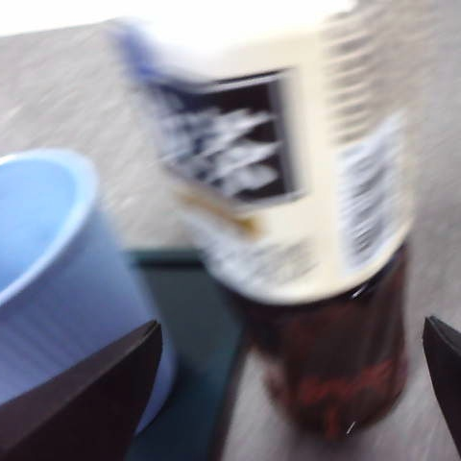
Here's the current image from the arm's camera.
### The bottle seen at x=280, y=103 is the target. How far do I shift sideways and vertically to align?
0.3 cm to the left, 6.5 cm up

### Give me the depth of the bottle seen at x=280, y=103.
7.9 cm

